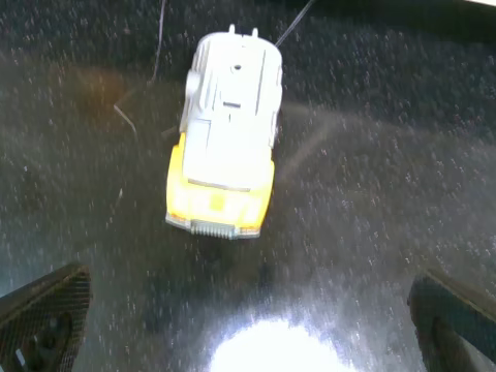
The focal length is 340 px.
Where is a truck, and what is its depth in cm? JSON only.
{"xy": [222, 140], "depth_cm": 15.7}
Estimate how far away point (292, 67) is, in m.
0.247
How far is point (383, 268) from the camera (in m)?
0.220
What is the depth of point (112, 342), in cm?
19.9
